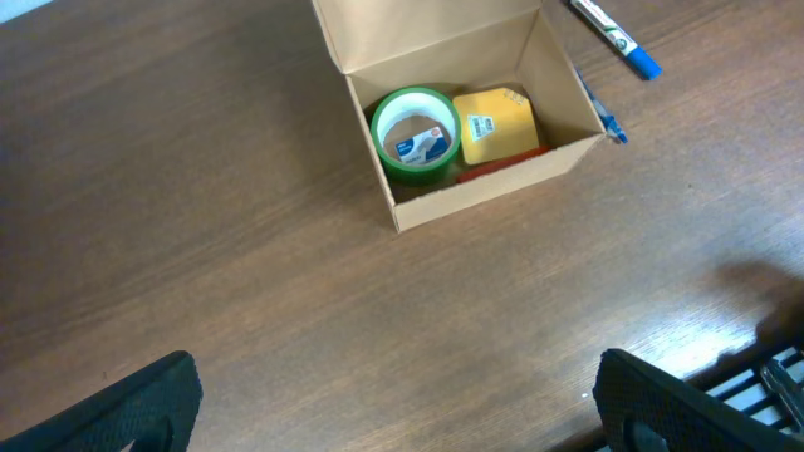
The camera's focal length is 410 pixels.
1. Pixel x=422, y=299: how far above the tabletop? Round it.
0.00 m
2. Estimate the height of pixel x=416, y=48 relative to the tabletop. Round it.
0.10 m
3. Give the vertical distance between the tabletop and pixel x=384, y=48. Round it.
0.10 m
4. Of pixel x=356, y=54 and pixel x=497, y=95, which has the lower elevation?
pixel x=497, y=95
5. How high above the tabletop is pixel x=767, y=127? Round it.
0.00 m
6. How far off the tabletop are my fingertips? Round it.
0.32 m
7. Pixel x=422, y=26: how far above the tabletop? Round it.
0.11 m
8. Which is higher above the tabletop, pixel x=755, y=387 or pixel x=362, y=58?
pixel x=362, y=58
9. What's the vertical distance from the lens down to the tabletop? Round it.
0.42 m
